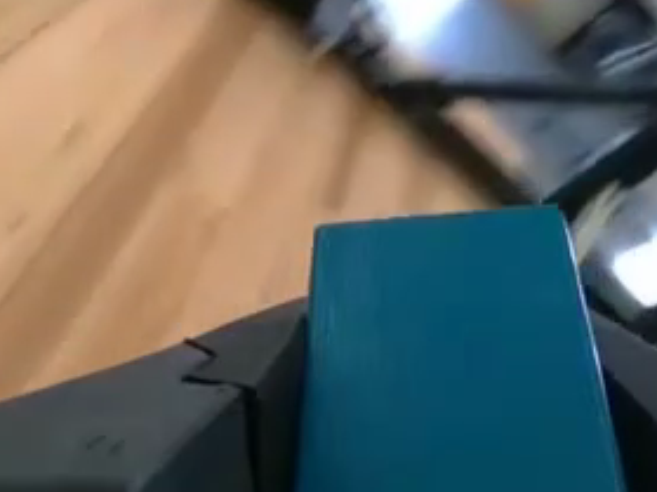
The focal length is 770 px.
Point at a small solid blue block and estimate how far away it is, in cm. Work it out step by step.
Location: (458, 446)
Edges: (307, 388), (599, 376)
Span in pixels = √((599 − 307)² + (388 − 376)²) = 292 px
True span ≈ 3.3 cm
Distance from the camera = focal length × true span / span in pixels = 770 × 3.3 / 292 = 8.7 cm
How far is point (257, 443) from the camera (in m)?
0.073
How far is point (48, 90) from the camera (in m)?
0.449
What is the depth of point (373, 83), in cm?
76.9
